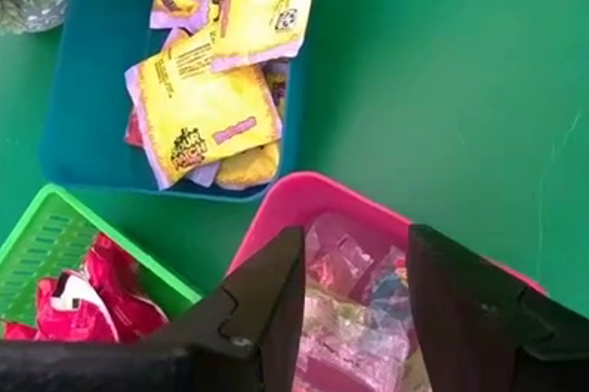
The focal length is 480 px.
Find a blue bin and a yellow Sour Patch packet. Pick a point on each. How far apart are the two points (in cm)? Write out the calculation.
Blue bin: pixel (88, 159), depth ≈ 26.3 cm
Yellow Sour Patch packet: pixel (206, 114), depth ≈ 26.4 cm
Difference across the image ≈ 7.0 cm
Depth difference = 26.4 - 26.3 = 0.1 cm
Total distance = √(difference across the image² + depth difference²) = √(7.0² + 0.1²) = 7.0 cm
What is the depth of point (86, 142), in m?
0.264
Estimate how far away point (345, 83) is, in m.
0.283
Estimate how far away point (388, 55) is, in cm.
28.1
